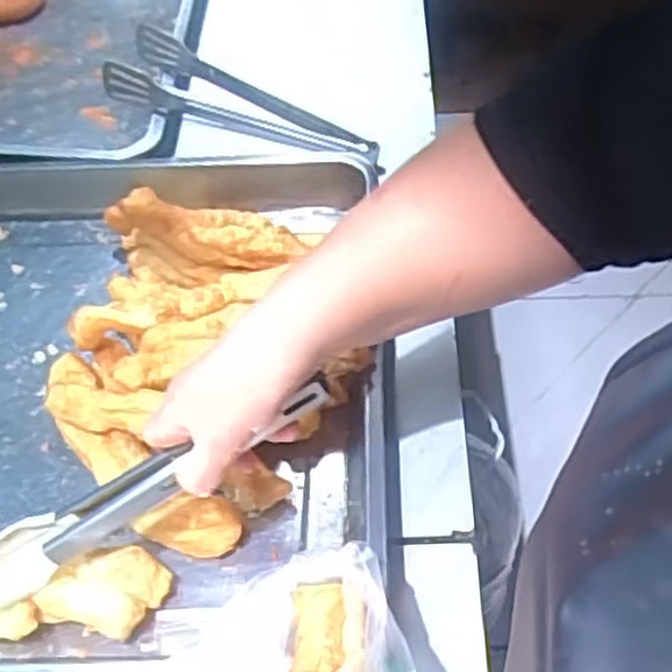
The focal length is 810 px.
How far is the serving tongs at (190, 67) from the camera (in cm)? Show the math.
Edges: (102, 65), (378, 153)
True span ~ 30.2 cm
Span in pixels = sqrt((378 - 102)**2 + (153 - 65)**2) = 290 px
Distance = focal length * true span / span in pixels = 810 * 30.2 / 290 = 84.4 cm
